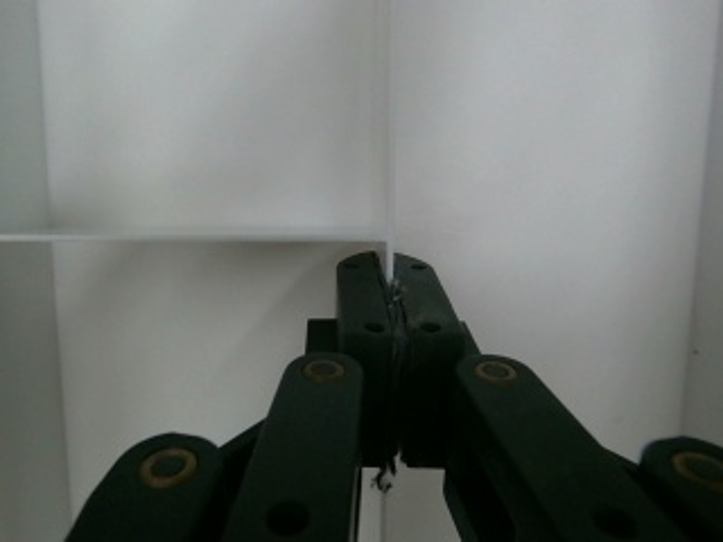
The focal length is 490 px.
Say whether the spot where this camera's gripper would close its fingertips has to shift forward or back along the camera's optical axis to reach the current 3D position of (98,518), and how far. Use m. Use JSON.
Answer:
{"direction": "back", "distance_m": 0.066}

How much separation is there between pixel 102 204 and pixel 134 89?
0.041 meters

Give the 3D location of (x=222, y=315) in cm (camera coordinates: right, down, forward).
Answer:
(-4.9, 1.6, 17.1)

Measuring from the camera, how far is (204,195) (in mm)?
167

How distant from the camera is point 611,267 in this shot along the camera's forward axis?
175 millimetres

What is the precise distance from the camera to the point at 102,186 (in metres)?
0.166

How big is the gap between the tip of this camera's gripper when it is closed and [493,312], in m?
0.075

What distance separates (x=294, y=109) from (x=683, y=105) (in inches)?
5.21

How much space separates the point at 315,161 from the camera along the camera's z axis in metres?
0.167

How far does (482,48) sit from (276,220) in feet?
0.296

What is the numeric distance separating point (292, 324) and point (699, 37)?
0.168 metres

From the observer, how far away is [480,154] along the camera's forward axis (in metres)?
0.169

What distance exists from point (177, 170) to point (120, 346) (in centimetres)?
6.6

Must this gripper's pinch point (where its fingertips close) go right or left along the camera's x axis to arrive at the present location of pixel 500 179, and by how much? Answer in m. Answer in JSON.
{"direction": "right", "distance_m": 0.043}

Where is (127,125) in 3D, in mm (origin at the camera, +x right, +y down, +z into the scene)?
(-80, -50, 164)

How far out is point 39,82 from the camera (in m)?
0.161

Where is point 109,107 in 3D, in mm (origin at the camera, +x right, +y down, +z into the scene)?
(-86, -56, 163)

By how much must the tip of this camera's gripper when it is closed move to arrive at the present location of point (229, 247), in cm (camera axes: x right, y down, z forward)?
(-5.0, -1.6, 5.4)

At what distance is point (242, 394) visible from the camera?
174 millimetres

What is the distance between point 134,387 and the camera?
0.174 metres

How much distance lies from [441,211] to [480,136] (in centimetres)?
2.8

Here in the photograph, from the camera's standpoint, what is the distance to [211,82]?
16.3 centimetres
